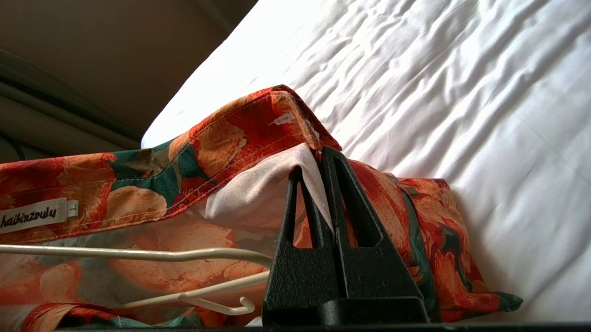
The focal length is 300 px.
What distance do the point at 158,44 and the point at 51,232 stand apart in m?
1.470

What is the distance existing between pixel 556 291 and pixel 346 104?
33.9cm

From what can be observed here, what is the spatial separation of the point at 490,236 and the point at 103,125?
1653 millimetres

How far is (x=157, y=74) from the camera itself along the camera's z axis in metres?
1.487

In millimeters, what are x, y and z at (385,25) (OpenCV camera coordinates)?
(152, -241, 505)

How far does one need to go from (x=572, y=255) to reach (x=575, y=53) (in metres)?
0.225

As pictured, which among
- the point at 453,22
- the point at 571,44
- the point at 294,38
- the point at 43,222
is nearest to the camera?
the point at 43,222

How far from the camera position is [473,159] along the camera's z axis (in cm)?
34.0

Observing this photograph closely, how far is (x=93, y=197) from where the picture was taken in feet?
0.645

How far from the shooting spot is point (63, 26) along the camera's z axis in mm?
1219

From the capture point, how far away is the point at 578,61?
322 mm

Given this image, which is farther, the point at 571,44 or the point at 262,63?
the point at 262,63

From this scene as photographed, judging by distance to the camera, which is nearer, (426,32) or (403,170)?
(403,170)

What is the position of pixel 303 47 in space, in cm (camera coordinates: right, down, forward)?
(1.3, -24.1, 60.2)

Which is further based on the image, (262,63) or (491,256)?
(262,63)

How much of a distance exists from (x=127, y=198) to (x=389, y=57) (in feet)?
1.392

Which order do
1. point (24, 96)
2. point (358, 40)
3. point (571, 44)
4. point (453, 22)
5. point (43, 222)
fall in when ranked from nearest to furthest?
point (43, 222), point (571, 44), point (453, 22), point (358, 40), point (24, 96)

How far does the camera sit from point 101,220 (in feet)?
0.637

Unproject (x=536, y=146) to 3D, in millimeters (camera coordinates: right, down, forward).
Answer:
(252, -21, 309)

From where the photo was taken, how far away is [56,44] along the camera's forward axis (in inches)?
48.43

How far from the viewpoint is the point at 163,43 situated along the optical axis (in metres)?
1.432

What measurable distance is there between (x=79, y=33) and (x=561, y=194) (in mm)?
1643

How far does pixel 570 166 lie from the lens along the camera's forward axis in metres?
0.287
